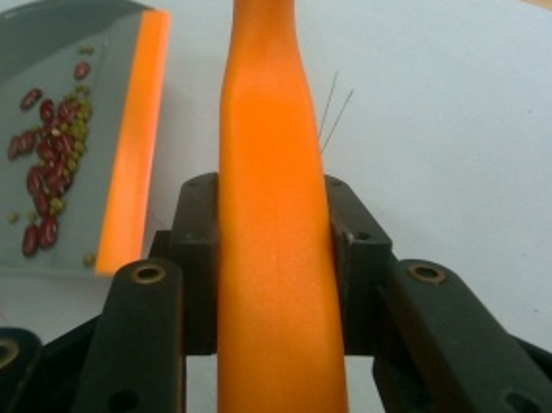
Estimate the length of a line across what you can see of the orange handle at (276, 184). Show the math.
True span ≈ 2.2 cm
Edge pixels: (220, 187), (324, 182)
Apparent span = √((324 - 220)² + (187 - 182)²) = 104 px
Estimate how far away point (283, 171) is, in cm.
8.9
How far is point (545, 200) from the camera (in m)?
0.21
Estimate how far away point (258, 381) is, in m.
0.07
